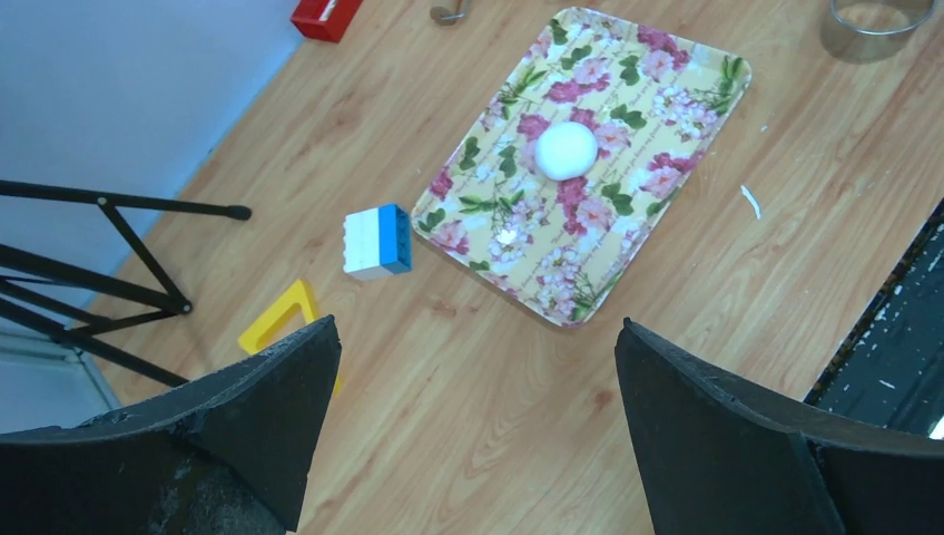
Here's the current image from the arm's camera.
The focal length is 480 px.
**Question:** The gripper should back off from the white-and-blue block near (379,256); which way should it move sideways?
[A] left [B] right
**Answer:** B

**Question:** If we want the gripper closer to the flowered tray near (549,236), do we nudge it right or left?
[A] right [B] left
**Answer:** A

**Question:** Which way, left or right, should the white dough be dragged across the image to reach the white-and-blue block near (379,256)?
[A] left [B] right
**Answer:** A

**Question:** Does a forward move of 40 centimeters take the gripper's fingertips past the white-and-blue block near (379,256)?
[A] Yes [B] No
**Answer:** A

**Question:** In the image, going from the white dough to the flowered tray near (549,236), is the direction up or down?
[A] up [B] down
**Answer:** B

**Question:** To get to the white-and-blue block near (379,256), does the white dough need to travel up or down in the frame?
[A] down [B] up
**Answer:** A

